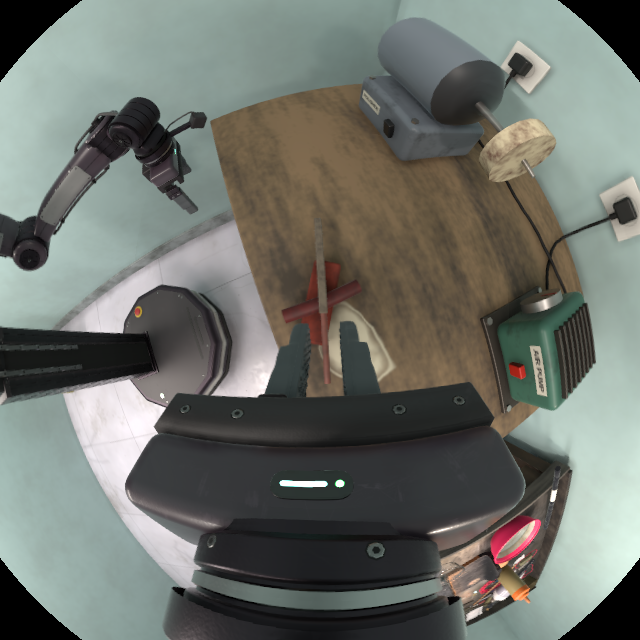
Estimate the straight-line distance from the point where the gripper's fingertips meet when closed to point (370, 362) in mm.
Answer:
56

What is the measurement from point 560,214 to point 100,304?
2.05 meters

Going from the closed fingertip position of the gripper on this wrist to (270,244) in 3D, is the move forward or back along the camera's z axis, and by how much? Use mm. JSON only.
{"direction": "forward", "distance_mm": 96}

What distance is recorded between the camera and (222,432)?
6.2 cm

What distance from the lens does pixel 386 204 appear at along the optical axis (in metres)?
0.27

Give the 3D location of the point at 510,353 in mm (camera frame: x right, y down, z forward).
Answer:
(227, 40, 222)

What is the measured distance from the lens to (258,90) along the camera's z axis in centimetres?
46.3

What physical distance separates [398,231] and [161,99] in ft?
2.35

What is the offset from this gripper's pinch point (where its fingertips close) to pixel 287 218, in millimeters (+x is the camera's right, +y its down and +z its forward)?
(-41, -129, 98)

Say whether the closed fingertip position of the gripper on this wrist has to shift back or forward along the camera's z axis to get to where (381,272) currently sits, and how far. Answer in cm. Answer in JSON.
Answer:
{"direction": "forward", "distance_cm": 9.5}

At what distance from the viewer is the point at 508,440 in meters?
0.61

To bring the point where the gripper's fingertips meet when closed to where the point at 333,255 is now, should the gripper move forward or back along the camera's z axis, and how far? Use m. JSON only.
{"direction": "forward", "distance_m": 0.096}

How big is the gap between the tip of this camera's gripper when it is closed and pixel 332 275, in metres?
0.09

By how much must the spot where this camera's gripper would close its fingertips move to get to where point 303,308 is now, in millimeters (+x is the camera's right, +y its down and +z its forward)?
(-19, -21, 58)

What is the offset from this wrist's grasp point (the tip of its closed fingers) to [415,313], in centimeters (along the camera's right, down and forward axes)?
(10.4, -1.8, 9.2)

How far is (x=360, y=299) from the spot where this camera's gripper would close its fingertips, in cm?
10.6

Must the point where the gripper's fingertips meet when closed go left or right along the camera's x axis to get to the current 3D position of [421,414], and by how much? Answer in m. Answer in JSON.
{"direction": "right", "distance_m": 0.027}

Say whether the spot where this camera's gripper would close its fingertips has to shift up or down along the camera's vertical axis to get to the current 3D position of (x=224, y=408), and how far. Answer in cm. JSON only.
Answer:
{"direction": "down", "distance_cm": 1.9}

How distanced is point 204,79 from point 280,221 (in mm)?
592

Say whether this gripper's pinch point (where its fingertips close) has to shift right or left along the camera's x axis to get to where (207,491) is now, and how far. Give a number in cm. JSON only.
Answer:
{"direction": "left", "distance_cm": 3.0}
